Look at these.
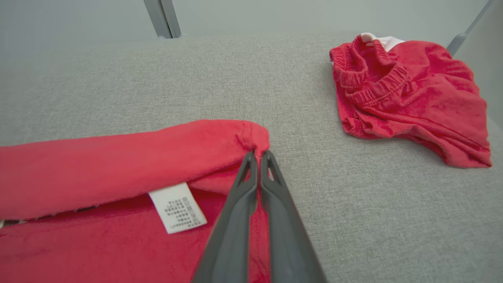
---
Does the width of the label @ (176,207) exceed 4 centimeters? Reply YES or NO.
NO
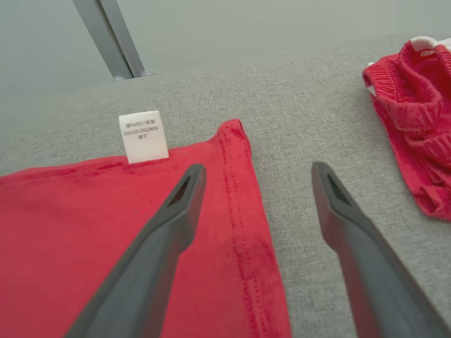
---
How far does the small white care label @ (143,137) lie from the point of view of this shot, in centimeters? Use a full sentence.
The camera depth at the small white care label @ (143,137) is 17.4 centimeters.
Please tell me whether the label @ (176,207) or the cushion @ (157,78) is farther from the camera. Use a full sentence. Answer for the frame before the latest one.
Comparing the label @ (176,207) with the cushion @ (157,78), the object at greater depth is the cushion.
